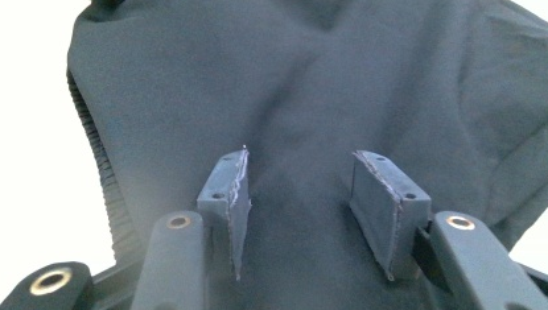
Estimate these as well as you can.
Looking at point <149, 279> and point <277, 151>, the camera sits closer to point <149, 279>.
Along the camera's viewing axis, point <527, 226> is 13.0 cm out.
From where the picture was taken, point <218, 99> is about 17.3 cm away.
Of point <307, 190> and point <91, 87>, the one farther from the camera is point <91, 87>.
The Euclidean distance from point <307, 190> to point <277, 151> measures 3.1 cm.
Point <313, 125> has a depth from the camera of 17.3 cm.
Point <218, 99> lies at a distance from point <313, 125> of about 5.9 cm.
